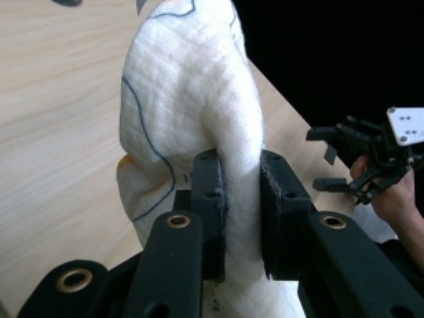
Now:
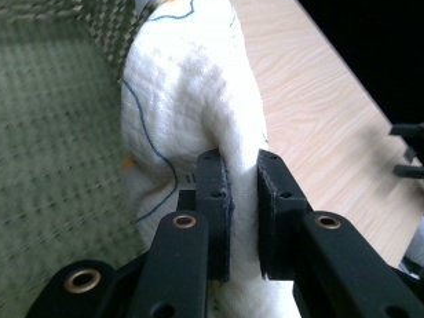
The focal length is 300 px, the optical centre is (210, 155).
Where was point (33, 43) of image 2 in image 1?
out of view
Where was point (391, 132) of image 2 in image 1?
[307, 137]
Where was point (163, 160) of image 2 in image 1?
moved
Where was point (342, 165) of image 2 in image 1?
hidden
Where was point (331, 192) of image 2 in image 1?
hidden
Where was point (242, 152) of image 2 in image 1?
moved
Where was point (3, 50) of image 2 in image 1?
out of view
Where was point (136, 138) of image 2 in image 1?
moved
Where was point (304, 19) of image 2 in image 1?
hidden
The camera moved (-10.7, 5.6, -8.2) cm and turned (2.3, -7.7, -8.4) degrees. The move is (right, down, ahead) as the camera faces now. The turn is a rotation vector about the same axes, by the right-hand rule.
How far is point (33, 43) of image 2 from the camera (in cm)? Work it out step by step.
Same point in image 1: out of view, so can't triangulate
Depth by eye ≈ 29.2 cm
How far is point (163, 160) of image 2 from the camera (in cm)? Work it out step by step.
Same point in image 1: it moved, so can't triangulate
Depth by eye ≈ 12.9 cm
